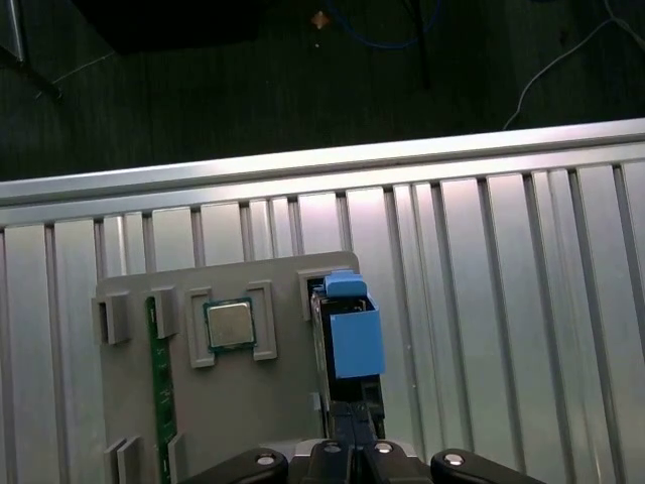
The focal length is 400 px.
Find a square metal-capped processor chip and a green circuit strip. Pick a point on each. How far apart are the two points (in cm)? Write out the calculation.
Square metal-capped processor chip: pixel (229, 318), depth ≈ 29.7 cm
Green circuit strip: pixel (159, 353), depth ≈ 29.1 cm
Difference in the image plane ≈ 5.6 cm
Depth difference = 29.7 − 29.1 = 0.6 cm
Straight-line distance = √(difference in the image plane² + depth difference²) = √(5.6² + 0.6²) = 5.6 cm
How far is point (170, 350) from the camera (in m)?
0.306
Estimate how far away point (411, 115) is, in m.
1.138
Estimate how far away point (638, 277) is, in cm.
32.9
